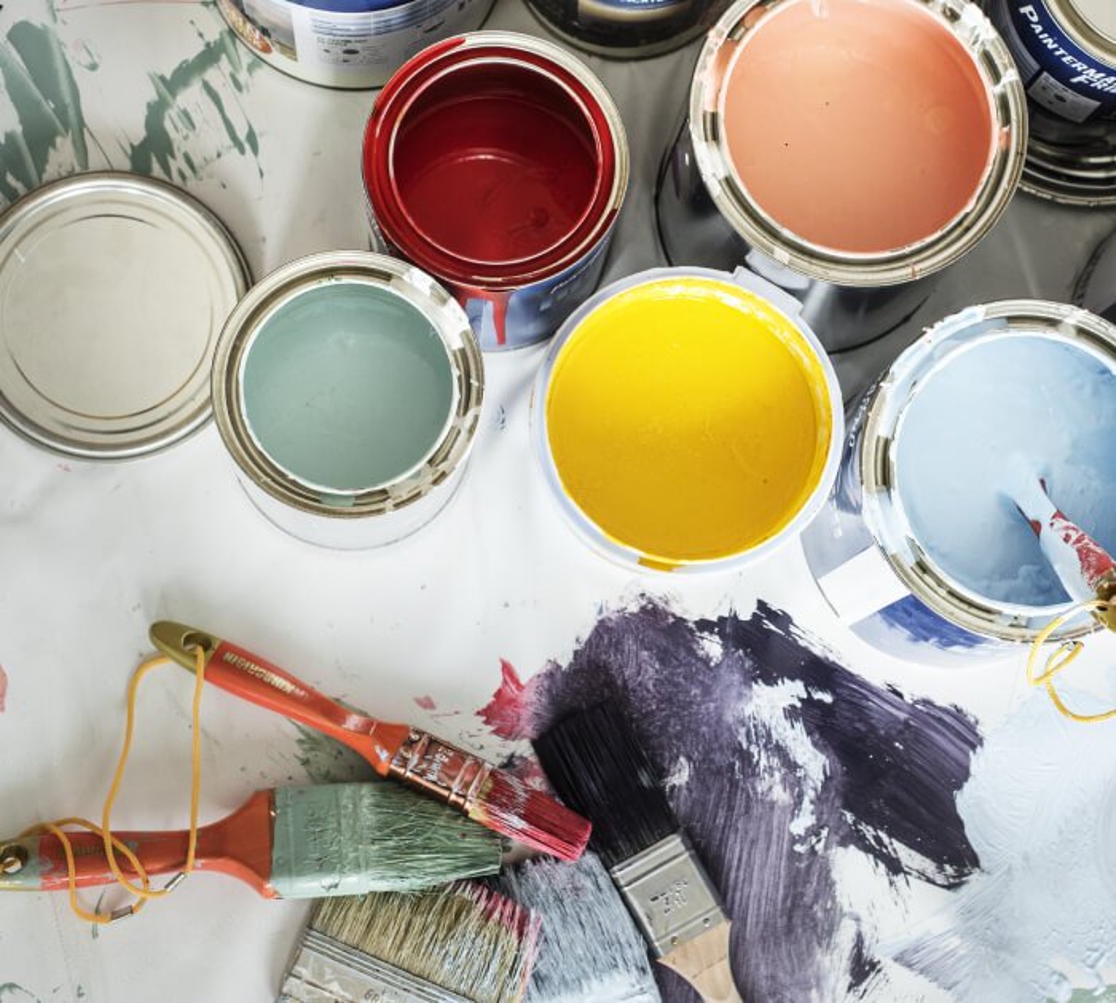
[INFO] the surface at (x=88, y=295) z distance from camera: 910 millimeters
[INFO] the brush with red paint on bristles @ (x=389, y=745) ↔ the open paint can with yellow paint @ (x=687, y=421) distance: 195 millimeters
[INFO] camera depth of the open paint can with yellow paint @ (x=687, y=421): 877 millimeters
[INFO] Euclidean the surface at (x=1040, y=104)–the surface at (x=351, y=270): 323 millimeters
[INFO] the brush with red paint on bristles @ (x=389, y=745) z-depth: 867 millimeters
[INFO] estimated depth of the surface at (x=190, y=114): 931 millimeters
